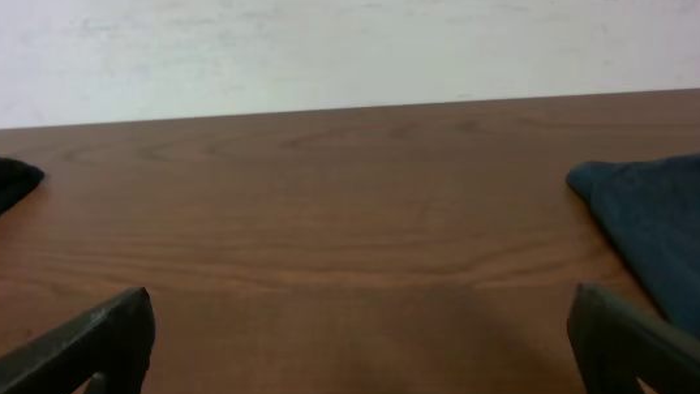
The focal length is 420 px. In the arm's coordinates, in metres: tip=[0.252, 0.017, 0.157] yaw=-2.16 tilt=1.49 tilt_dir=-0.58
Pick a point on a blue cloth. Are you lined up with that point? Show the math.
Blue cloth: pixel (683, 208)
Going straight down, the gripper lands: below the image
Error right in the image ≈ 0.244 m
Error up in the image ≈ 0.210 m
Image right, in the arm's axes = (cos(yaw), sin(yaw)) = (cos(-2.16), sin(-2.16)) = (-0.556, -0.831)
Image up, in the arm's axes = (-sin(yaw), cos(yaw)) = (0.831, -0.556)
Move = error right * image right + error up * image up = 0.244 * (-0.556, -0.831) + 0.210 * (0.831, -0.556) = (0.039, -0.320) m
Goal = tip + move = (0.252, 0.017) + (0.039, -0.320) = (0.291, -0.303) m
Length of the move = sqrt(0.039^2 + (-0.320)^2) = 0.322 m
Lined up (within 0.02 m)? 0.322 >= 0.02, so no
